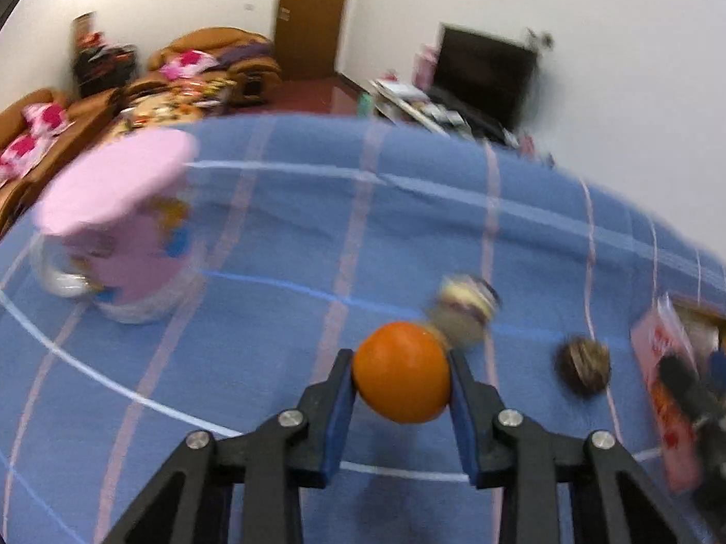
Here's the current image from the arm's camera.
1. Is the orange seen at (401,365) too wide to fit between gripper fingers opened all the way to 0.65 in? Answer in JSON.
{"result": true}
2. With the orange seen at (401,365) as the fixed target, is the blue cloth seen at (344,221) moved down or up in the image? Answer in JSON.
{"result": "down"}
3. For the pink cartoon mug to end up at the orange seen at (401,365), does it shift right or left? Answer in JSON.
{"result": "right"}
